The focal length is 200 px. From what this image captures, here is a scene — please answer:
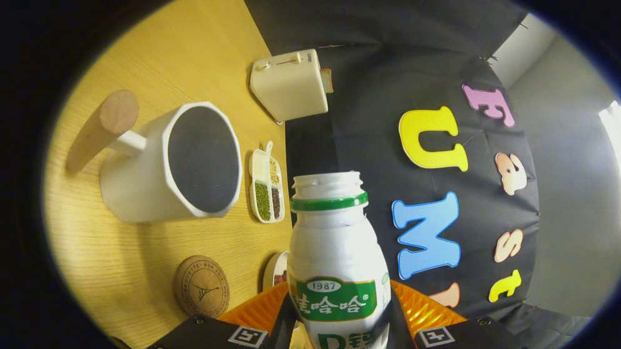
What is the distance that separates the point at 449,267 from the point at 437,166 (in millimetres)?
458

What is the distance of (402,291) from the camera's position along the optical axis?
0.097 metres

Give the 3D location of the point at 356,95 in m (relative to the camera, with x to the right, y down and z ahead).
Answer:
(0.167, -0.365, 0.749)

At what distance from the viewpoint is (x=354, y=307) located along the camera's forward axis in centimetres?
7.5

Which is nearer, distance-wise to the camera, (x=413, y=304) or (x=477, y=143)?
(x=413, y=304)

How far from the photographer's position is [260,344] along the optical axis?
0.052 meters

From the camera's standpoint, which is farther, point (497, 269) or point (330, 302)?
point (497, 269)

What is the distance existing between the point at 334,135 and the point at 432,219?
19.67 inches

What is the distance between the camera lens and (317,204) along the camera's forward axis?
87mm

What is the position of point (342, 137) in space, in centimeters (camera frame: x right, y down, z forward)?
(11.0, -15.8, 73.0)

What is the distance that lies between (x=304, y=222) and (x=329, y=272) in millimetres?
29

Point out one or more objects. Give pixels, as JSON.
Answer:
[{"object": "wood-grain desk", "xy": [146, 63]}]

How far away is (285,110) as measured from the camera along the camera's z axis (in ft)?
1.638

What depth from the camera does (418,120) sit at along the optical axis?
2.273 feet

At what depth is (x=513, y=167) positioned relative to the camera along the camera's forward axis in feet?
1.889

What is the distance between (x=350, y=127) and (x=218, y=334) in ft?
2.474

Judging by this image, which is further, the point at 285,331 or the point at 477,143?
the point at 477,143

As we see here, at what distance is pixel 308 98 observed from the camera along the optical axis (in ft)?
1.496
